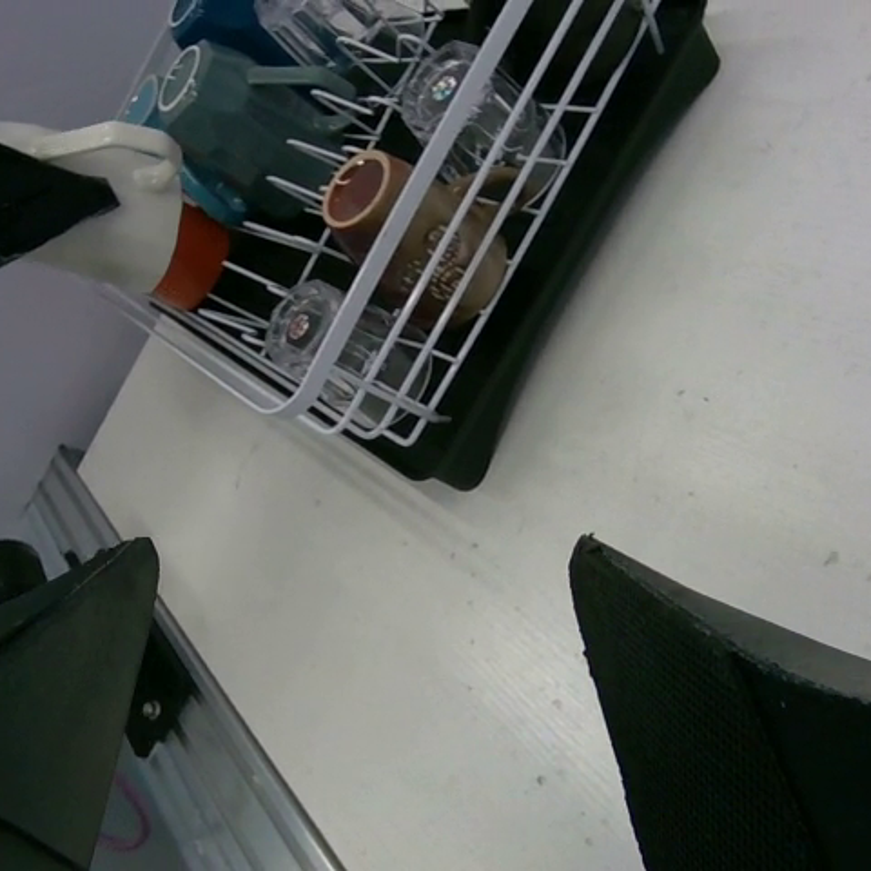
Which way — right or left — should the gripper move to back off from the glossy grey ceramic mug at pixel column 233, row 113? right
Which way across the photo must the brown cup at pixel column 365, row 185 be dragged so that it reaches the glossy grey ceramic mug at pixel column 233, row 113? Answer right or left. left
